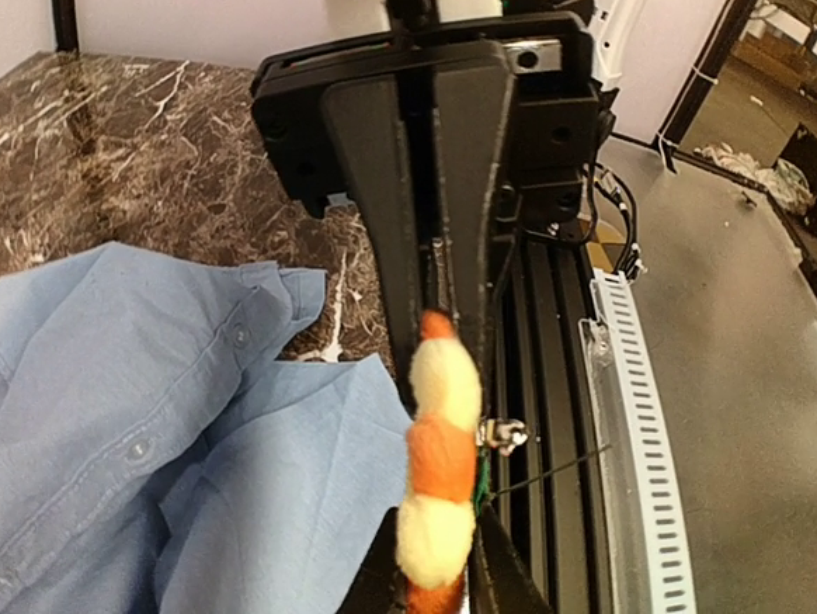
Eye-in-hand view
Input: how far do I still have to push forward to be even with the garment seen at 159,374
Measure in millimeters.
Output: 85 mm.
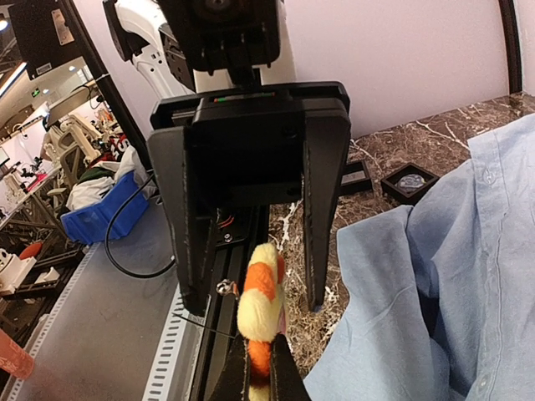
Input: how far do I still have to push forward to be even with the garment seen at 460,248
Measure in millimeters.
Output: 92 mm.
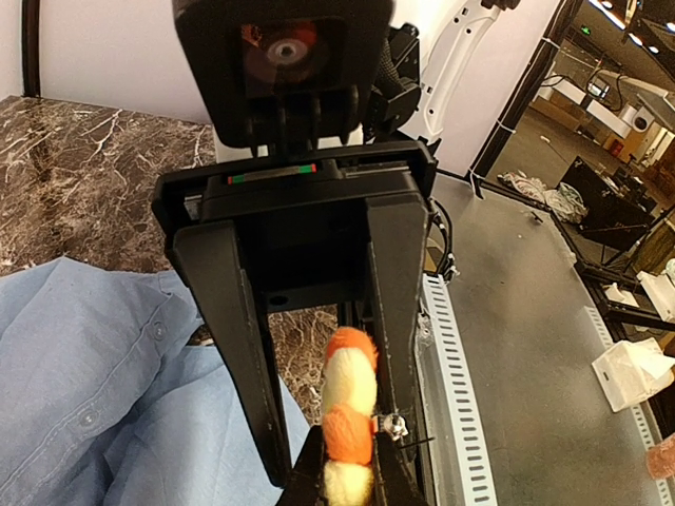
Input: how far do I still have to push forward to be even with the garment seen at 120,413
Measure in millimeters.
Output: 58 mm.
